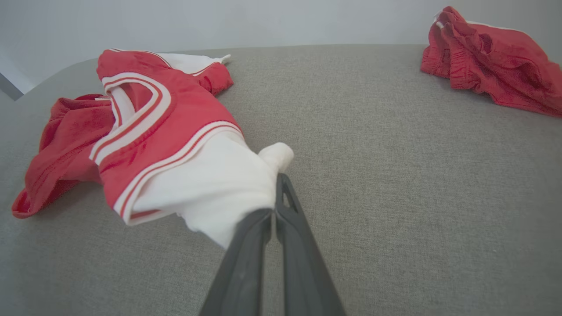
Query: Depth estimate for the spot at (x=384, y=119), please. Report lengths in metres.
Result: Around 0.236 m.
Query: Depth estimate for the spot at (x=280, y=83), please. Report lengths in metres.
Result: Around 0.298 m.
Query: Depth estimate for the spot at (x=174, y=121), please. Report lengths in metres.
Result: Around 0.166 m.
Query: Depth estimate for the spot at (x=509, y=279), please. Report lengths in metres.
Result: Around 0.139 m.
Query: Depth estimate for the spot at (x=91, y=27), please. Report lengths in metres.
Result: Around 0.620 m.
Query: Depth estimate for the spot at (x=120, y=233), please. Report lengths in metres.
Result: Around 0.198 m.
